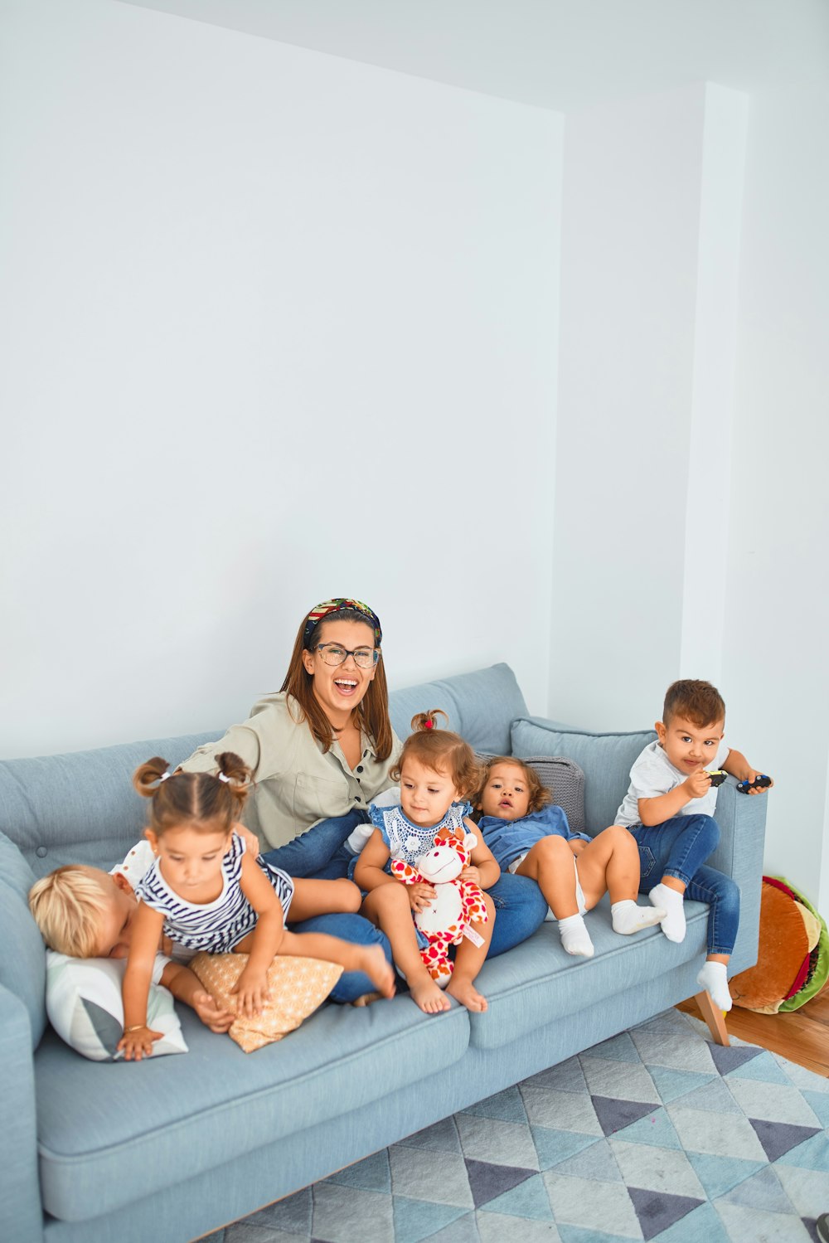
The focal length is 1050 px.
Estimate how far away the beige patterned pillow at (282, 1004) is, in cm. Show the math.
Endpoints: (190, 965), (343, 973)
Physical size: about 29.1 cm
Apparent size = sqrt((343 - 190)^2 + (973 - 965)^2) = 153 px
Distance = focal length * physical size / apparent size = 1050 * 29.1 / 153 = 199.7 cm
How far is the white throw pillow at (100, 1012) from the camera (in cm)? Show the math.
Endpoints: (46, 1012), (176, 1013)
Physical size: about 23.1 cm
Apparent size = sqrt((176 - 46)^2 + (1013 - 1012)^2) = 130 px
Distance = focal length * physical size / apparent size = 1050 * 23.1 / 130 = 186.6 cm
